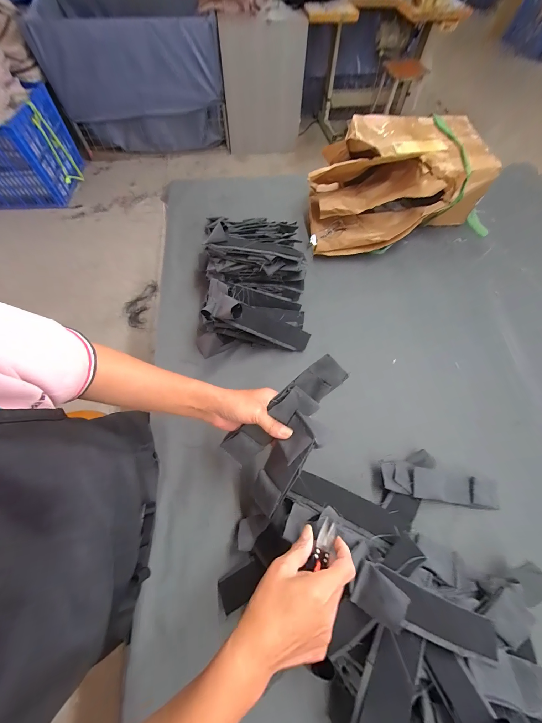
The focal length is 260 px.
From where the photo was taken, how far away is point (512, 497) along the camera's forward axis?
0.52 m

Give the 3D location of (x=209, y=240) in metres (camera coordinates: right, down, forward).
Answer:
(-0.126, -0.248, 0.537)

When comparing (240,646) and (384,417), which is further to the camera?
(384,417)

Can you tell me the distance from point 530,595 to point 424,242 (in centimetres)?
75.2

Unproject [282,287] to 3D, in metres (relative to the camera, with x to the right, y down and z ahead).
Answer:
(0.024, -0.157, 0.555)

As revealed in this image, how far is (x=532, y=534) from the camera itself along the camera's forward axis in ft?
1.61

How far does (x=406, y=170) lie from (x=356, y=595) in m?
0.86

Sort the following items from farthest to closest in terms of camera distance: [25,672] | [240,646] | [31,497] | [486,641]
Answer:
[486,641] > [240,646] > [31,497] > [25,672]

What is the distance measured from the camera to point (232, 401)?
0.32 metres

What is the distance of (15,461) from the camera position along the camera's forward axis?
0.17 metres

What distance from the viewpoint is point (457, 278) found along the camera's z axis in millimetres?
663

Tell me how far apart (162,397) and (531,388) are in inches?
29.43

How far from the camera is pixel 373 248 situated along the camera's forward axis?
64.5 cm

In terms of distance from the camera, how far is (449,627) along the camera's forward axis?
0.31 metres

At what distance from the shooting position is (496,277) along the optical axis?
67.1cm

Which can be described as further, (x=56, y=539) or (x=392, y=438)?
(x=392, y=438)

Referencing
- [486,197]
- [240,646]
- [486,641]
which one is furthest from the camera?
[486,197]

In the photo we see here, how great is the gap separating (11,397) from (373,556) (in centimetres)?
40.6

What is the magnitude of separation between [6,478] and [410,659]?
426 millimetres

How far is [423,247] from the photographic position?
0.71 meters

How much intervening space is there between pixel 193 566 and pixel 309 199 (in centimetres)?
88.0

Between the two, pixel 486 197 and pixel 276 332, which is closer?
pixel 276 332

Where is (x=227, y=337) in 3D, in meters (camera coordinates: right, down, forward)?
(-0.091, -0.049, 0.539)
